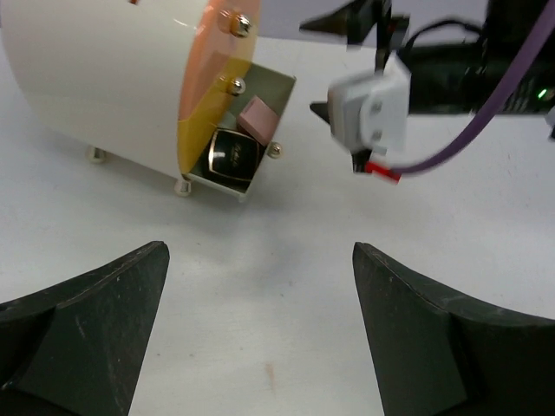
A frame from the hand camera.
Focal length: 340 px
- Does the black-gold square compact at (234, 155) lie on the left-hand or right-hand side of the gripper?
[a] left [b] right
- [a] left
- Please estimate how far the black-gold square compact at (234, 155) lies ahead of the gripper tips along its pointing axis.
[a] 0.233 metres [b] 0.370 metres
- [a] 0.233 metres
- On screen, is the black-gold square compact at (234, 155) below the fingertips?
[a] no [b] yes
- [a] no
